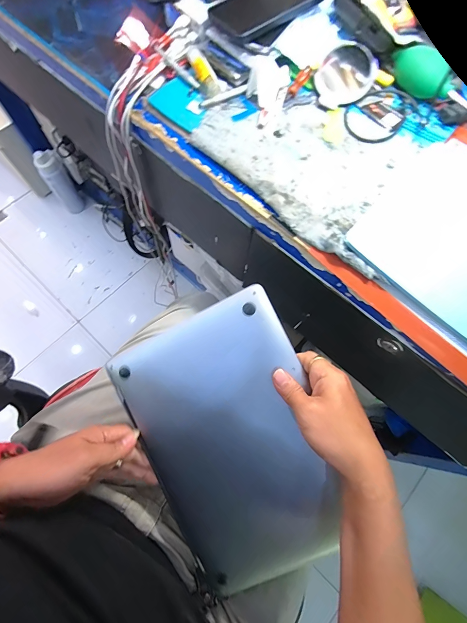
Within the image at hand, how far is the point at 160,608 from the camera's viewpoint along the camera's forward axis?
0.310m

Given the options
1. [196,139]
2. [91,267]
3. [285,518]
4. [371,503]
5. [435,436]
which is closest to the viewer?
[371,503]

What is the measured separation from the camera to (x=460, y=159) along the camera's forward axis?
1.351ft

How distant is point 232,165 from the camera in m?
0.399

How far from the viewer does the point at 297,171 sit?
15.72 inches

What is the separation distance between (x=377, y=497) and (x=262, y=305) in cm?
20.5

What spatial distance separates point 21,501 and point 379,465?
35.4 cm

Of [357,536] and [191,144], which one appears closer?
[357,536]

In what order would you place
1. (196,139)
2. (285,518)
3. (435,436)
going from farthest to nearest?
1. (435,436)
2. (196,139)
3. (285,518)

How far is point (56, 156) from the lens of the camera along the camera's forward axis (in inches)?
42.99

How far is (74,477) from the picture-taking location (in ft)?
1.044

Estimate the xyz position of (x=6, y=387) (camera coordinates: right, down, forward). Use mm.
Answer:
(-310, 104, 427)

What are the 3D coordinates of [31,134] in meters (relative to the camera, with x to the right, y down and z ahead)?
(-0.690, -0.606, 1.072)

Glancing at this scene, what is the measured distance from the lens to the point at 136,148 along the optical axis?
1.618 ft

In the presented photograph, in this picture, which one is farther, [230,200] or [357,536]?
[230,200]

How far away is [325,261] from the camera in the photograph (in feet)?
1.212

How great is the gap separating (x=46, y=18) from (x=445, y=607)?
1.484 meters

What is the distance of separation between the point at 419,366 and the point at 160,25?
0.686 metres

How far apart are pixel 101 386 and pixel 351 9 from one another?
639mm

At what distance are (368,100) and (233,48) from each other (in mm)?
201

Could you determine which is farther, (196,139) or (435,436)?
(435,436)

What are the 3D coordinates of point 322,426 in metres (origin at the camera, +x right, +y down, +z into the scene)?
(0.080, 0.105, 0.284)

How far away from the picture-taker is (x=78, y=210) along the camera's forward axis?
52.13 inches
